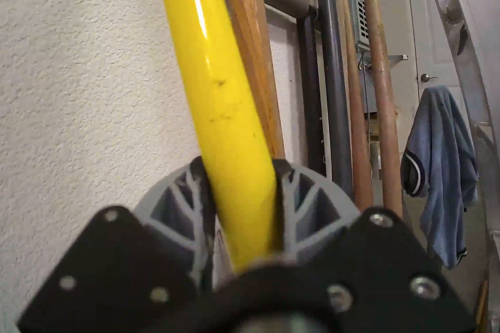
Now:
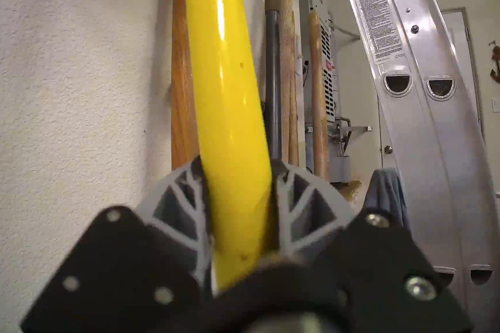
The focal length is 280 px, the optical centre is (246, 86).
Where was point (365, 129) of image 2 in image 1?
[400, 58]
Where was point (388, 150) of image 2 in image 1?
[424, 78]
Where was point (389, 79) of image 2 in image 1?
out of view
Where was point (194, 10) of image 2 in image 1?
moved
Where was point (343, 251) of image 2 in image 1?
on the gripper
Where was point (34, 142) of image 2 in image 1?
[74, 29]
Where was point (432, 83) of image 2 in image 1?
out of view
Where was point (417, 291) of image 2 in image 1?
on the gripper
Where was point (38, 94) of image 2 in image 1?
out of view
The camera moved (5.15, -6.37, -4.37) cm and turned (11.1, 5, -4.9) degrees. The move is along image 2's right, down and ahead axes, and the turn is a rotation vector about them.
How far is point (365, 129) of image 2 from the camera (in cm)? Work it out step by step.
Match in image 1: (400, 58)
Lens distortion: too large to triangulate
Depth by eye: about 255.7 cm
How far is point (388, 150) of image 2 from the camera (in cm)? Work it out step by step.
Match in image 1: (424, 78)
Lens distortion: too large to triangulate
Depth by eye: about 251.7 cm
